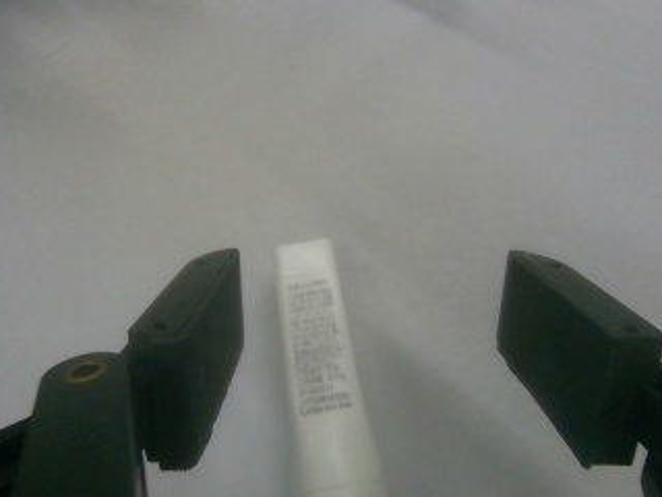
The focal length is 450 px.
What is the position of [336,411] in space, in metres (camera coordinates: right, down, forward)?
(0.001, 0.041, 0.113)

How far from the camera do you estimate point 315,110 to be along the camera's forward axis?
197mm

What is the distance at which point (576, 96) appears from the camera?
0.637 ft

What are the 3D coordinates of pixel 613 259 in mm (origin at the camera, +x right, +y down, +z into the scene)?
(98, 4, 155)

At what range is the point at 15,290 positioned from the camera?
0.533ft

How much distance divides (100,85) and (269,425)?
0.581 ft

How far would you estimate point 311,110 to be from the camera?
0.648 feet

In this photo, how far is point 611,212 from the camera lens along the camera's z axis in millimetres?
165

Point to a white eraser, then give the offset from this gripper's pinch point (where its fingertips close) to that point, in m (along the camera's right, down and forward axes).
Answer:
(325, 363), offset (-0.010, 0.022, 0.008)

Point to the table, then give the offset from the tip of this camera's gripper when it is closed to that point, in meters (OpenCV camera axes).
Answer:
(516, 125), offset (0.069, -0.060, 0.075)

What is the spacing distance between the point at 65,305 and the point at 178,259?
1.67 inches

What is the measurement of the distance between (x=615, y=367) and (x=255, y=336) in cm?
10.7

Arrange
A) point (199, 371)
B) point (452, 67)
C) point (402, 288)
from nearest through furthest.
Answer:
1. point (199, 371)
2. point (402, 288)
3. point (452, 67)

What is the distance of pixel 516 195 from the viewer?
0.560ft

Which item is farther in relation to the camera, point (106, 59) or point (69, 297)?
point (106, 59)

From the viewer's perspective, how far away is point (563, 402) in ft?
0.257

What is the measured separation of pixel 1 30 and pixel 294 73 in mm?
164

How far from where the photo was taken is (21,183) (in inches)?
7.34
